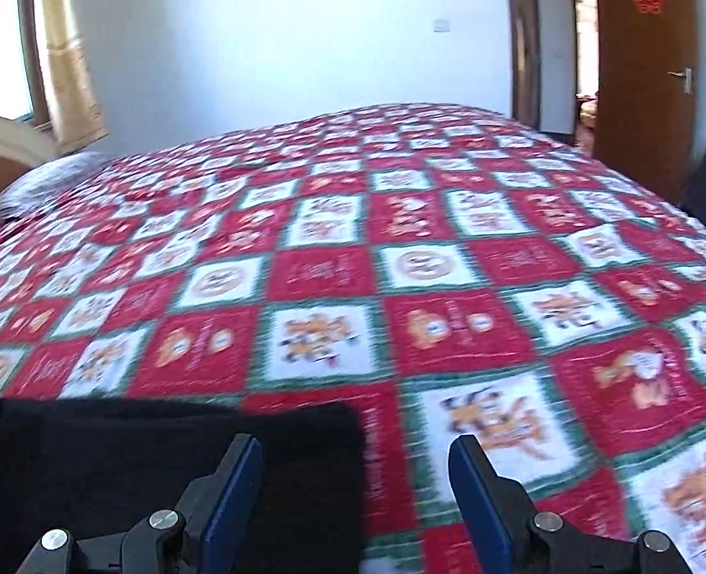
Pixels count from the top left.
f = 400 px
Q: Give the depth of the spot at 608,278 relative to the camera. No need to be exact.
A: Estimated at 0.30 metres.
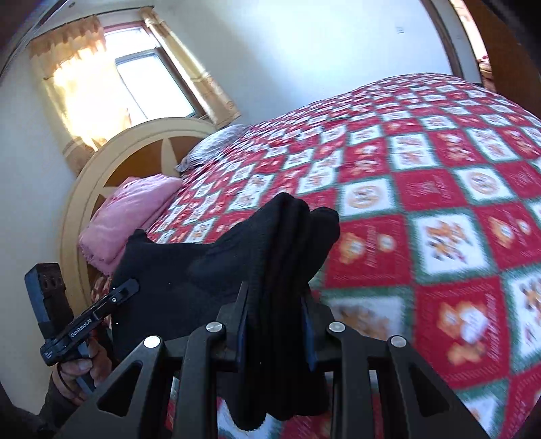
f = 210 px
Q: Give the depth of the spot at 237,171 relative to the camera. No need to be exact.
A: Estimated at 0.66 metres.
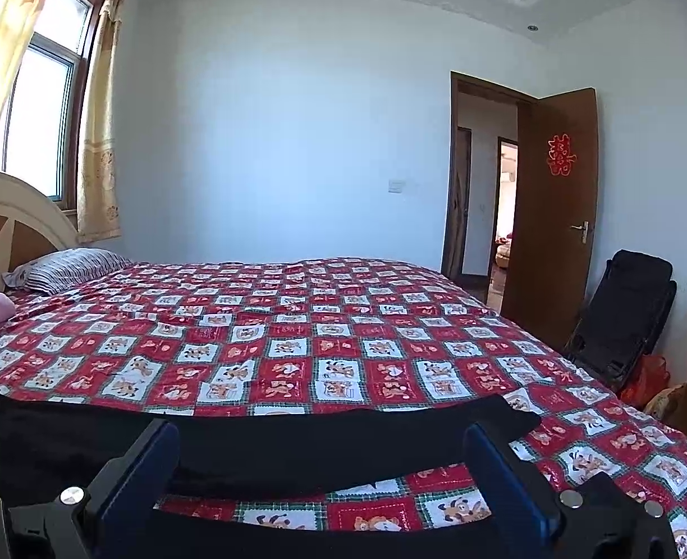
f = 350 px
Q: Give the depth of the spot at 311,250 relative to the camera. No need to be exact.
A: Estimated at 2.54 metres.
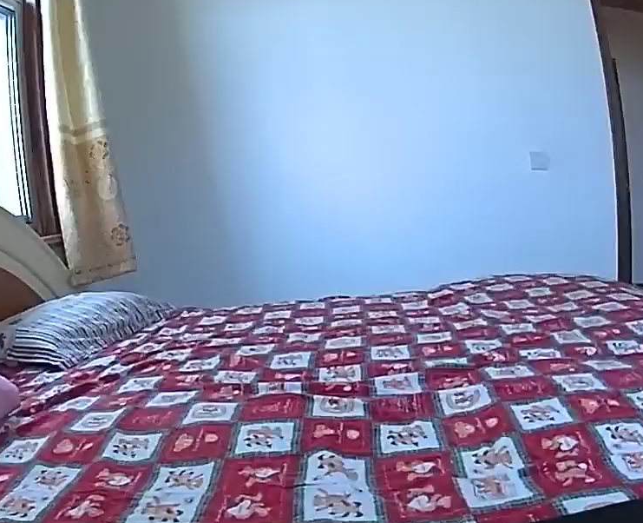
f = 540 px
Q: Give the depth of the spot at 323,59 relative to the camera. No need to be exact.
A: Estimated at 2.45 metres.
